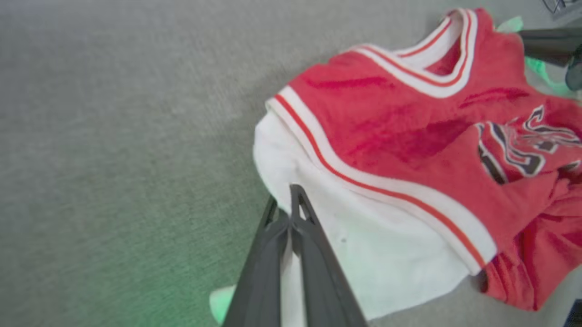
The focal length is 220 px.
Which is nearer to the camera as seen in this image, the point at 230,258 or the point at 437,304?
the point at 230,258

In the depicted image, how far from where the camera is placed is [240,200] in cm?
12.7

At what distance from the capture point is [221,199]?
0.12 metres

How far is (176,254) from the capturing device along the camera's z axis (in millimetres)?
114

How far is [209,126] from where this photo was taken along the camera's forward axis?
130 mm

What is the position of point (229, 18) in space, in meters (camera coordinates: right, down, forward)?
(-0.040, -0.093, 0.148)

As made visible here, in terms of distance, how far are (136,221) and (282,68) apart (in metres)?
0.12

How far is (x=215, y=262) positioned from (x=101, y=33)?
14.3cm

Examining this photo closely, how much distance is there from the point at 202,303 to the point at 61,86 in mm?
134

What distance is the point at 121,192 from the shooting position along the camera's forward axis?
111mm

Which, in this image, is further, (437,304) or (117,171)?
(437,304)

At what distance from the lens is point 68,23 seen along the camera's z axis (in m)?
0.12

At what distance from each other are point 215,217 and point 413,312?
6.10 inches

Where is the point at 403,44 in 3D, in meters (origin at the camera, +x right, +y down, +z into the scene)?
(0.099, -0.099, 0.194)

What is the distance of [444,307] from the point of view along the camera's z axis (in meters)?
0.17

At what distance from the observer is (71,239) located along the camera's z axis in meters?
0.10

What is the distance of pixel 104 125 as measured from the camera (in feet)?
0.38

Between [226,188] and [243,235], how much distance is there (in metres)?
0.03

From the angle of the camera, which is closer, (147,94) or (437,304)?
(147,94)

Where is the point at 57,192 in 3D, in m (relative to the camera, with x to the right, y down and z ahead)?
(-0.112, 0.017, 0.103)

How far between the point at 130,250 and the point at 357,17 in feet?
0.73
